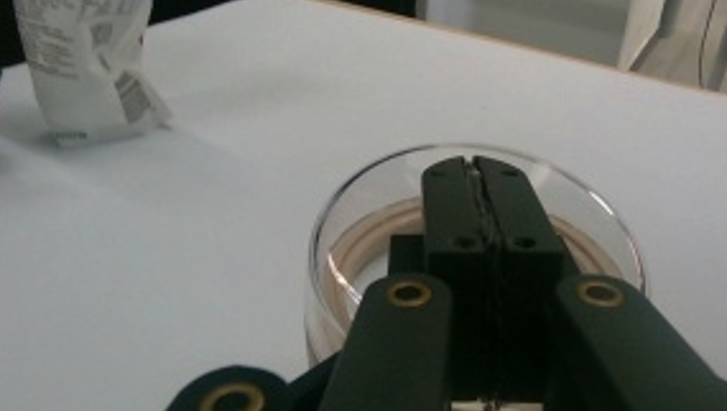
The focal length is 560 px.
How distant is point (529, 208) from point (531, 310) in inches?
0.74

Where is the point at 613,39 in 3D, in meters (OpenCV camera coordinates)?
(0.762, -0.505, 1.590)

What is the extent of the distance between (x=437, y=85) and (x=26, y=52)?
0.902 feet

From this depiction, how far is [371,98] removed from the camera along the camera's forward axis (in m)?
0.421

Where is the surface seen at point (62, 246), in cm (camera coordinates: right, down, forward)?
(-15.0, 2.0, 29.7)

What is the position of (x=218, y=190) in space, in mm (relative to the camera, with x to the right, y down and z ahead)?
(-83, -9, 332)

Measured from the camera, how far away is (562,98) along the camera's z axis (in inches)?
16.45

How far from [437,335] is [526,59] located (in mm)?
459

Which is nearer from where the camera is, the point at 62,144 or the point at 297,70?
the point at 62,144

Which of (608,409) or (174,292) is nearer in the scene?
(608,409)

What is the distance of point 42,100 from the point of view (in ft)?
1.169

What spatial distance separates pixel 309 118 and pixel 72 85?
0.146 metres

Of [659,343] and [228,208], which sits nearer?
[659,343]

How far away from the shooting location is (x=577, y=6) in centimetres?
159.4

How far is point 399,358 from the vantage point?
0.061 meters

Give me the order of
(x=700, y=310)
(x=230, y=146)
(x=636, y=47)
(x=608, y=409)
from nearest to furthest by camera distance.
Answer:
(x=608, y=409) → (x=700, y=310) → (x=230, y=146) → (x=636, y=47)

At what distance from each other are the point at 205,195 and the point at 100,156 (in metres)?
0.085

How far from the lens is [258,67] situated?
1.541 feet

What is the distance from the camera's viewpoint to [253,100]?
1.384 ft

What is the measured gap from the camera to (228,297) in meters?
0.265

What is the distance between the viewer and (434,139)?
1.217 feet

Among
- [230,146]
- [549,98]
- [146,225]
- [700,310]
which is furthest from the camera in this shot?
[549,98]

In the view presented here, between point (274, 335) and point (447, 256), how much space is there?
7.05 inches
